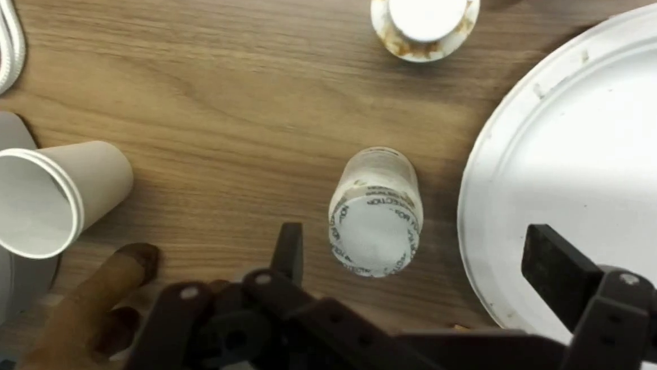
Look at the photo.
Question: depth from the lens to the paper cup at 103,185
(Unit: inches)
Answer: ~9.9 inches

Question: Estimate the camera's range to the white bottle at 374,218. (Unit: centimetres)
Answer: ~16.6 centimetres

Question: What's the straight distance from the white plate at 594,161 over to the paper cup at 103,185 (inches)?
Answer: ~11.3 inches

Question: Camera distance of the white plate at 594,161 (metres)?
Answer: ~0.234 metres

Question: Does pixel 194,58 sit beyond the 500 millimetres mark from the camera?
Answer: Nope

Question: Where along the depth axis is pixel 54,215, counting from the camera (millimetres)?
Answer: ~248 millimetres

